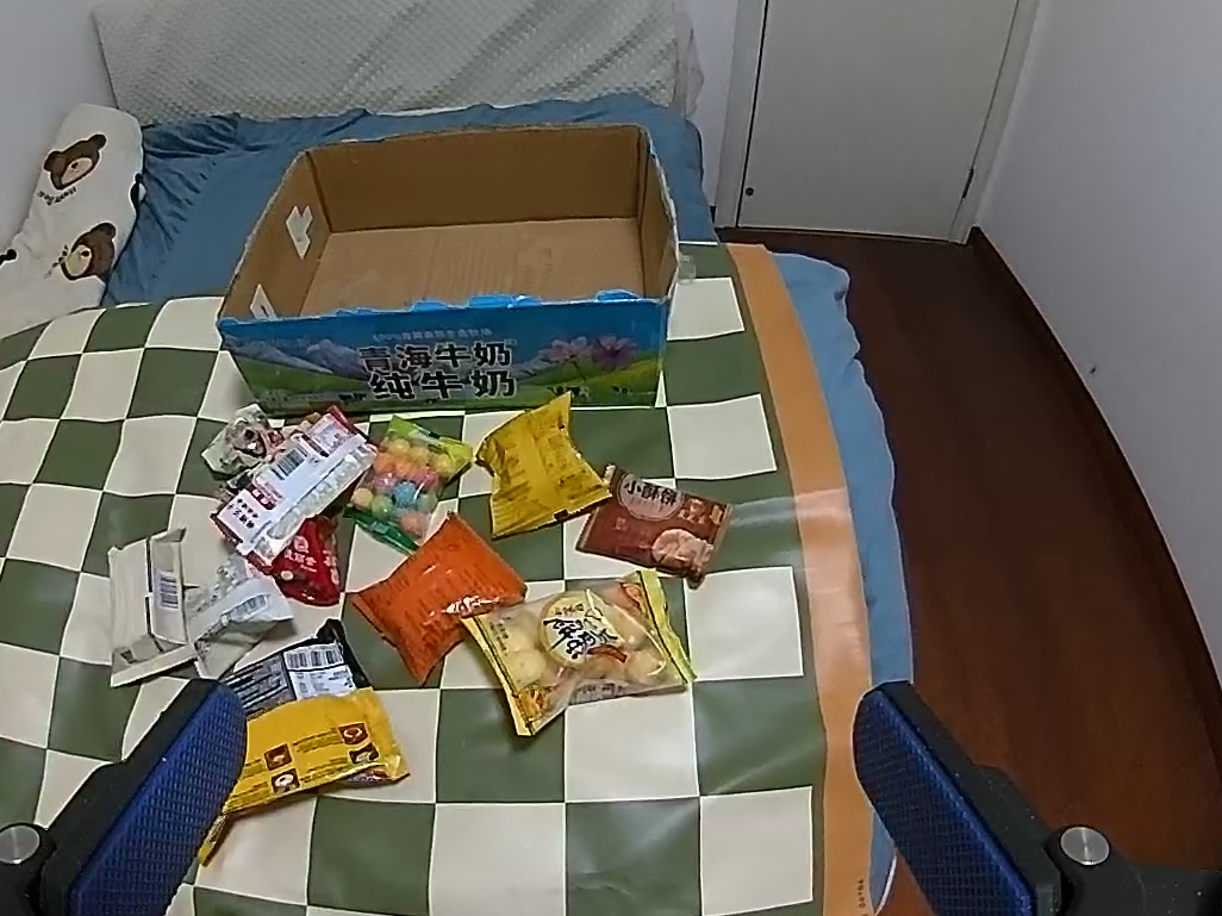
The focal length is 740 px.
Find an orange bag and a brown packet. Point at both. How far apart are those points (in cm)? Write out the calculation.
Orange bag: pixel (456, 578), depth ≈ 40.7 cm
Brown packet: pixel (648, 523), depth ≈ 42.2 cm
Offset in the image plane ≈ 11.3 cm
Depth offset = 42.2 - 40.7 = 1.5 cm
Total distance = √(offset in the image plane² + depth offset²) = √(11.3² + 1.5²) = 11.4 cm
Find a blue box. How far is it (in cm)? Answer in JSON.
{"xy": [469, 266], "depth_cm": 56.1}
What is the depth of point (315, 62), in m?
1.084
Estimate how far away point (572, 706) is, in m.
0.379
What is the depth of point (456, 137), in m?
0.538
